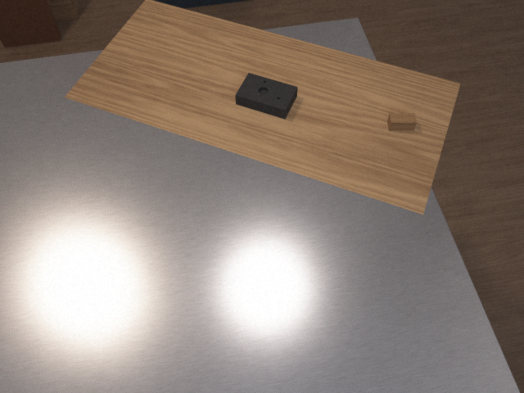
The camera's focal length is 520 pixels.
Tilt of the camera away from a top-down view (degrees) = 33
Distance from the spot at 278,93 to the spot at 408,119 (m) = 0.24
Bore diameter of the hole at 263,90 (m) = 0.02
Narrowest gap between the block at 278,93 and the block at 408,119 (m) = 0.18
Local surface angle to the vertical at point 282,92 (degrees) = 90
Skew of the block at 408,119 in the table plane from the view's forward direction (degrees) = 90
